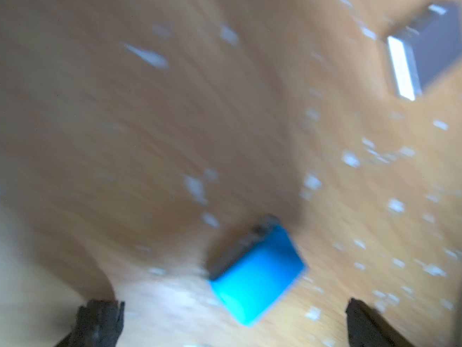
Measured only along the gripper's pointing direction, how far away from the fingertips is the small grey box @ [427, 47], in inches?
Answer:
2.5
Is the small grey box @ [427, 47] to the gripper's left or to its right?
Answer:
right
